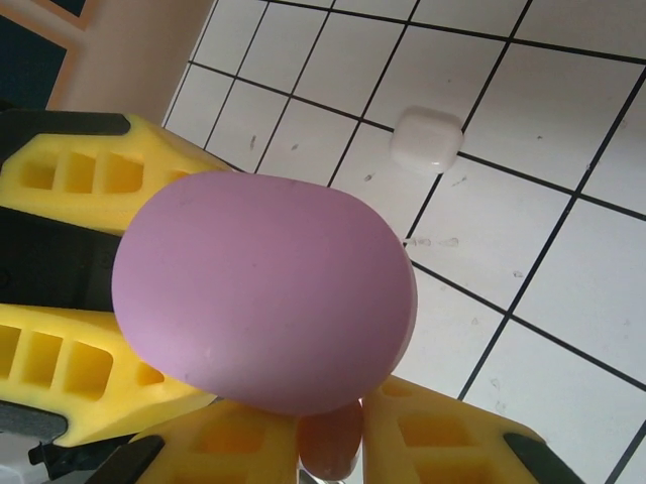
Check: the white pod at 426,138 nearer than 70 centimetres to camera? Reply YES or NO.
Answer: YES
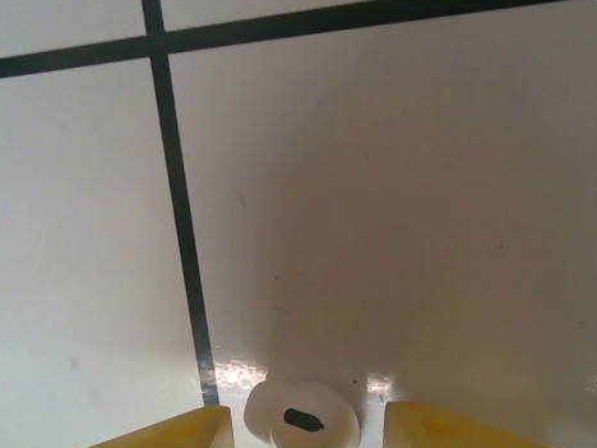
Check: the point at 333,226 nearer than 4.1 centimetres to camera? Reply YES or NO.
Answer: NO
